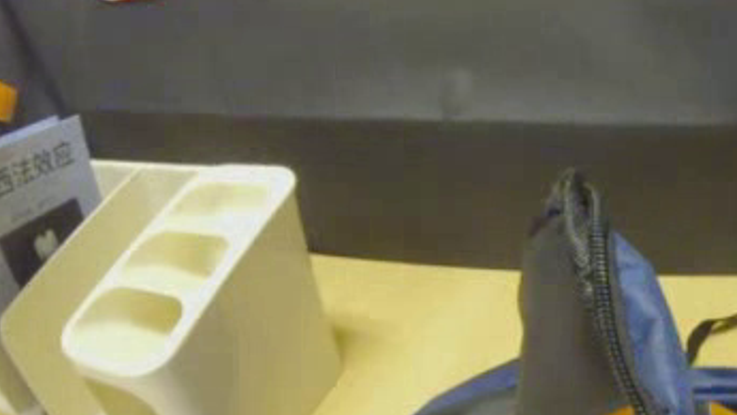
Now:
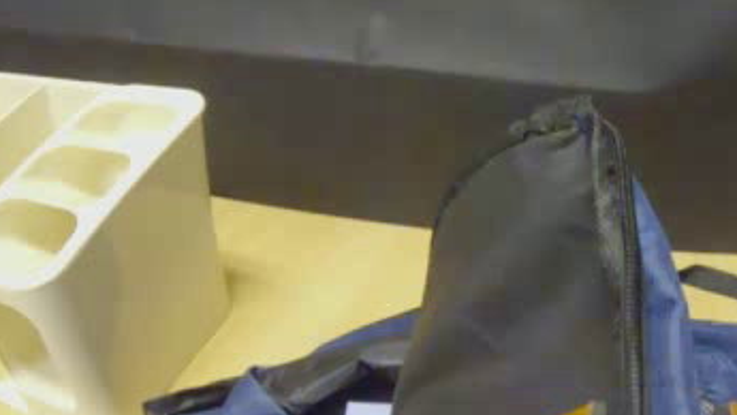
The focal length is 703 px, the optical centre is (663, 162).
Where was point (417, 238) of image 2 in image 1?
[512, 286]
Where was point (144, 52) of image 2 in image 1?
[234, 126]
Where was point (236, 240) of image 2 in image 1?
[345, 301]
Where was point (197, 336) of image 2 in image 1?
[310, 400]
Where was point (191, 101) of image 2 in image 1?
[282, 178]
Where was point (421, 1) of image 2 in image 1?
[502, 50]
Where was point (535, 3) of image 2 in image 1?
[615, 42]
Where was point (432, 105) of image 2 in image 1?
[527, 152]
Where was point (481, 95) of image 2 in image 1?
[574, 138]
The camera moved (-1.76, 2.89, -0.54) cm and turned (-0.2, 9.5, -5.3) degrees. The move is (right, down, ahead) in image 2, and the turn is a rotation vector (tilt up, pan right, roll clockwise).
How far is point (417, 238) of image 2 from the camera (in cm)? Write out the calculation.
In image 1: (512, 286)
Lens distortion: too large to triangulate
Depth ~ 65.7 cm
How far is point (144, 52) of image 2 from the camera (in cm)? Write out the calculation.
In image 1: (234, 126)
Lens distortion: too large to triangulate
Depth ~ 60.5 cm
